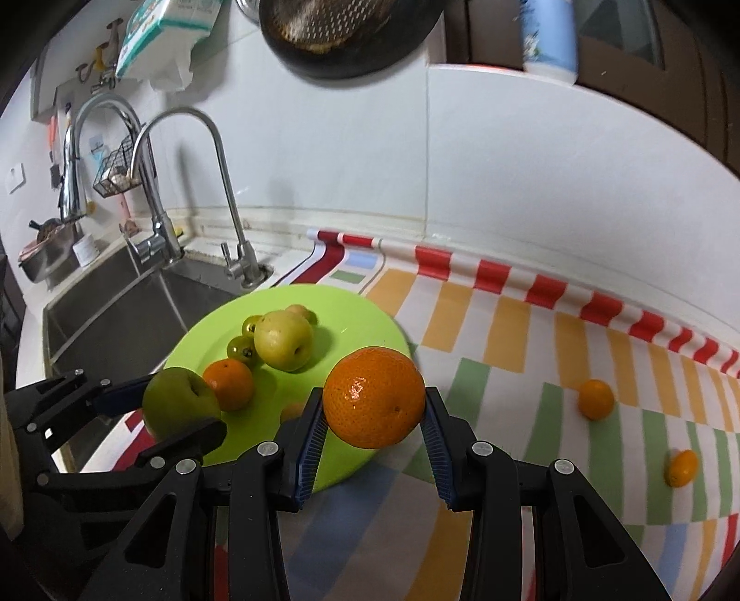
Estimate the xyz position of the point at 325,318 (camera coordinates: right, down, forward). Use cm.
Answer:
(-4.7, 0.0, 27.4)

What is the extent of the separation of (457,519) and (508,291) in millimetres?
246

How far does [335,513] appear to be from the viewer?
14.5 centimetres

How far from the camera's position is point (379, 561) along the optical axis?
0.120 metres

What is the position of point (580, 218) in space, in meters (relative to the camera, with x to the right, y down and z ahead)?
(0.216, -0.105, 0.228)

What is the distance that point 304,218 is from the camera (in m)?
0.392

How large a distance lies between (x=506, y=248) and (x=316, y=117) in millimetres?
279

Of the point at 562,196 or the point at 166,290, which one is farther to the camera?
the point at 166,290

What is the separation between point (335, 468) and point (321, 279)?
0.239 metres

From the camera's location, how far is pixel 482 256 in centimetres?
29.3

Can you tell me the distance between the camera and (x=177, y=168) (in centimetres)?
44.9

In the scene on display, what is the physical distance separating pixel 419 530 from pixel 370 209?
0.338 meters

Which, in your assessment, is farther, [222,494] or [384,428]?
[384,428]

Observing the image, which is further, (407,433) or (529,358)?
(529,358)

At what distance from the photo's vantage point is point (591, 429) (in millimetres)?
168

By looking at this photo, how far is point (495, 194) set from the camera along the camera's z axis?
261 millimetres

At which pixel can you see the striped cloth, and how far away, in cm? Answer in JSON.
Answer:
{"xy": [509, 333], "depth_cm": 25.8}

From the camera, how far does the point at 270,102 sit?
28.9cm
